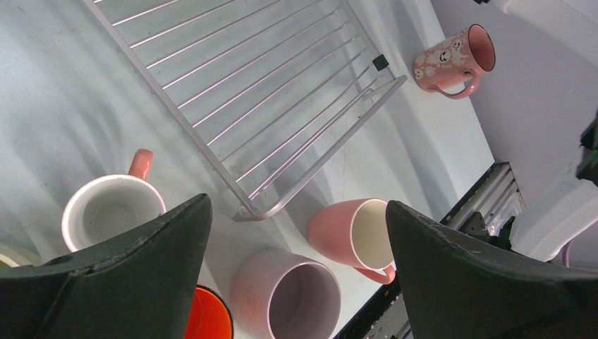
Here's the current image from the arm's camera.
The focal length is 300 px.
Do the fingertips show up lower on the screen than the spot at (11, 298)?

no

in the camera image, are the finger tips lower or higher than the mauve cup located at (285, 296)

higher

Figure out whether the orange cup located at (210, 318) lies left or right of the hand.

left

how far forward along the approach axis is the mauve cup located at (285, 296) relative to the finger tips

3.9 cm

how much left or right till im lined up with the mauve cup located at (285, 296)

left 1.8 cm

